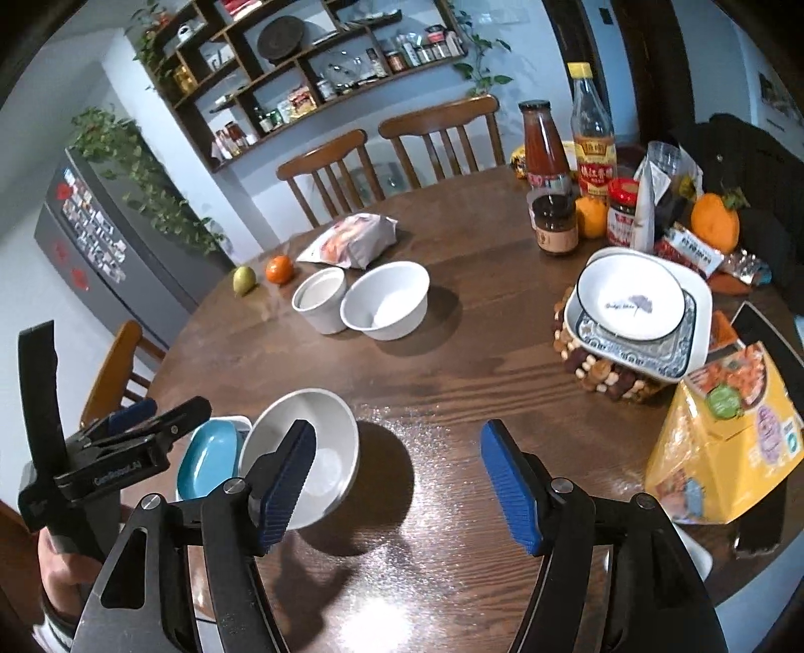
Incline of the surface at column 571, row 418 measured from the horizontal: 0°
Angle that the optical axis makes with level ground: 42°
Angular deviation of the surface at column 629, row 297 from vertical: 85°
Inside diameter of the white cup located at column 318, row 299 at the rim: 8.0 centimetres
